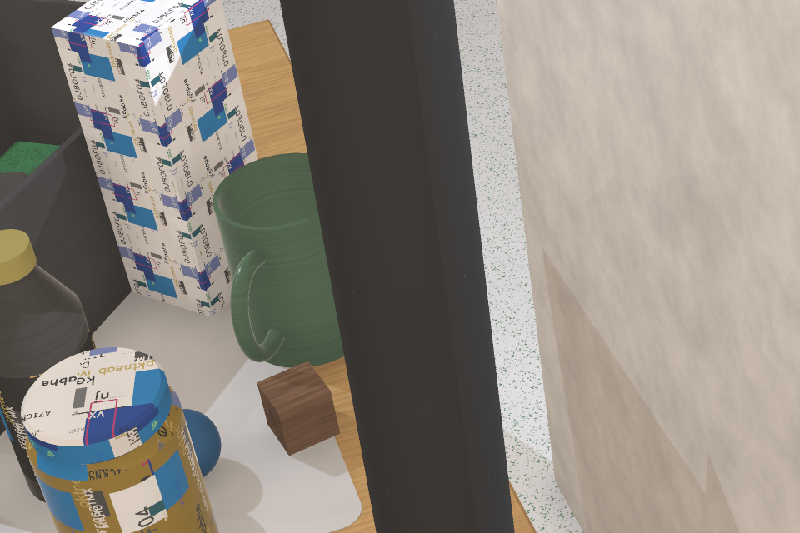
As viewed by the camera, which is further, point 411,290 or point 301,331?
point 301,331

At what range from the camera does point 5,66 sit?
1.168 metres

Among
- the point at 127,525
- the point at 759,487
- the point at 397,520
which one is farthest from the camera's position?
the point at 759,487

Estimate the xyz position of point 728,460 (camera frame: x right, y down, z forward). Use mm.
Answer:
(226, 134, 1117)

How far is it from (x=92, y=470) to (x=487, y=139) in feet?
5.212

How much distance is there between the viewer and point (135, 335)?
0.993 metres

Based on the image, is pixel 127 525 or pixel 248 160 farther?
pixel 248 160

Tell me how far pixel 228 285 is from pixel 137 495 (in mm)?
290

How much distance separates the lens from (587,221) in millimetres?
1293

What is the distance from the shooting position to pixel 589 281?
1338 millimetres

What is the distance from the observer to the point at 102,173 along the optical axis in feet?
3.186

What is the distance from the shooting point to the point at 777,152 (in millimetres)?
882

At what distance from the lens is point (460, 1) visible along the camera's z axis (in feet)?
8.536

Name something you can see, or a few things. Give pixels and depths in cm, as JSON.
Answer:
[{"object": "jar", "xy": [114, 447], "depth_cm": 70.9}, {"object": "mug", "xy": [277, 263], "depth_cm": 89.9}]

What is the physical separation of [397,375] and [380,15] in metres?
0.106

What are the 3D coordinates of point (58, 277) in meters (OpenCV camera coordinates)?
(-0.202, 0.007, 0.960)

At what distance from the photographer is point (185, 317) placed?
0.999m

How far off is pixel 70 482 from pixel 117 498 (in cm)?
2.2
